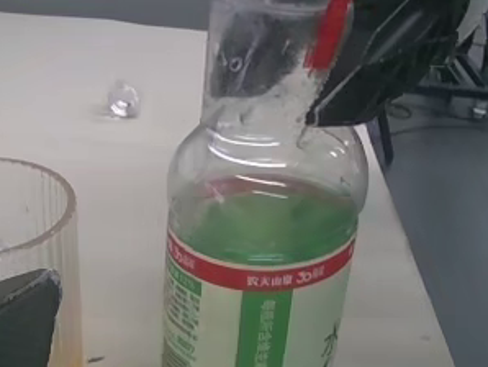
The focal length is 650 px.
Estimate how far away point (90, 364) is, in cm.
28.5
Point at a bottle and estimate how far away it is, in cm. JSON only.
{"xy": [269, 189], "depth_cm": 17.4}
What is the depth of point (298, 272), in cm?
17.9
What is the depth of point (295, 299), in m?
0.182
